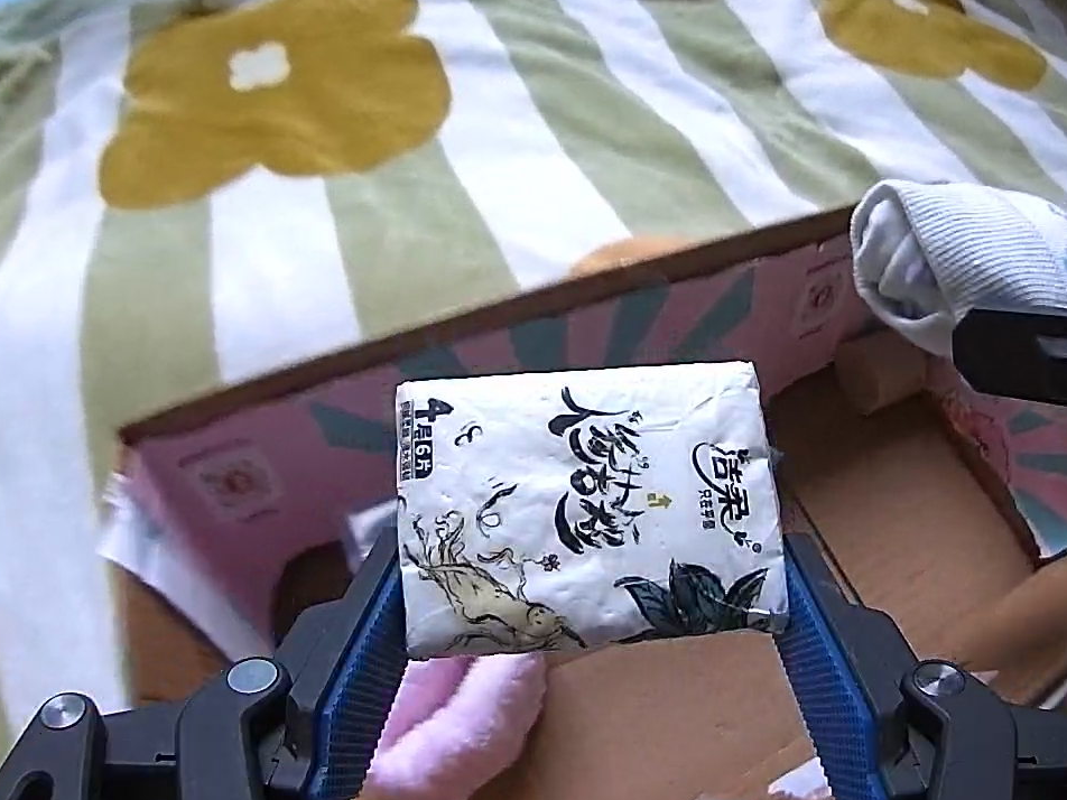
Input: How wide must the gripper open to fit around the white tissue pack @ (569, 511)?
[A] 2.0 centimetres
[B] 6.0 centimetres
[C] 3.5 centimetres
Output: [B]
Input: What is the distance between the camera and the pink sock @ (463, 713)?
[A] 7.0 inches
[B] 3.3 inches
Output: [A]
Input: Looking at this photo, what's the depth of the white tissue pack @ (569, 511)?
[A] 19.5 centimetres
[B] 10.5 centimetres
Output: [B]
